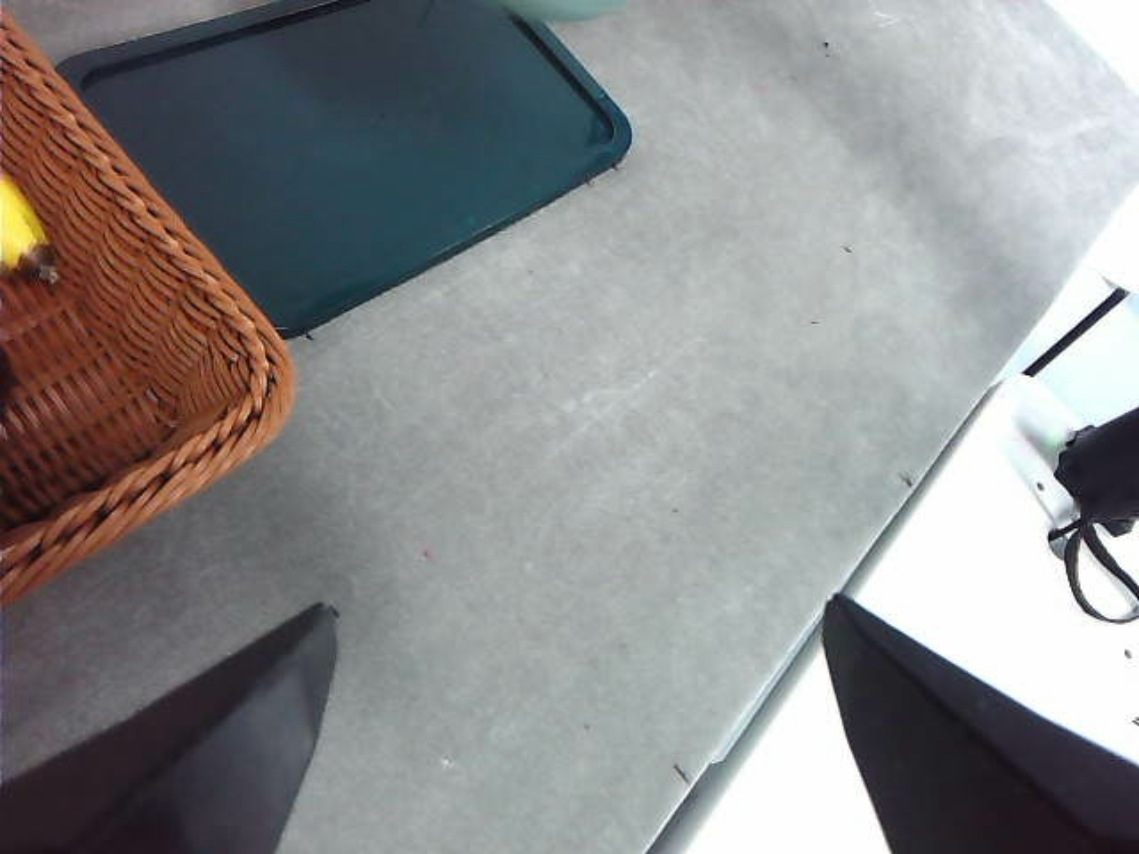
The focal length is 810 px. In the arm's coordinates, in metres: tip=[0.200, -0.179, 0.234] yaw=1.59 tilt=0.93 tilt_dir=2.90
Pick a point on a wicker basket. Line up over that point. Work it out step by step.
Wicker basket: at (155, 374)
Going straight down, the gripper lands at: (399, 787)
Gap right in the image ≈ -0.111 m
Gap up in the image ≈ 0.138 m
Image right, in the arm's axes = (cos(yaw), sin(yaw)) = (cos(1.59), sin(1.59)) = (-0.019, 1.000)
Image up, in the arm's axes = (-sin(yaw), cos(yaw)) = (-1.000, -0.019)
Move = gap right * image right + gap up * image up = -0.111 * (-0.019, 1.000) + 0.138 * (-1.000, -0.019) = (-0.136, -0.114) m
Goal = tip + move = (0.200, -0.179) + (-0.136, -0.114) = (0.064, -0.293) m
Length of the move = sqrt((-0.136)^2 + (-0.114)^2) = 0.177 m
Lined up before moving (within 0.02 m)? 0.177 >= 0.02, so no
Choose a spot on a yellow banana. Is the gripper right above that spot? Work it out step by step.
Yellow banana: at (25, 249)
Going straight down, the gripper lands at: (399, 787)
Gap right in the image ≈ -0.155 m
Gap up in the image ≈ 0.160 m
Image right, in the arm's axes = (cos(yaw), sin(yaw)) = (cos(1.59), sin(1.59)) = (-0.019, 1.000)
Image up, in the arm's axes = (-sin(yaw), cos(yaw)) = (-1.000, -0.019)
Move = gap right * image right + gap up * image up = -0.155 * (-0.019, 1.000) + 0.160 * (-1.000, -0.019) = (-0.157, -0.158) m
Goal = tip + move = (0.200, -0.179) + (-0.157, -0.158) = (0.043, -0.337) m
Length of the move = sqrt((-0.157)^2 + (-0.158)^2) = 0.223 m
Lined up (within 0.02 m)? 0.223 >= 0.02, so no
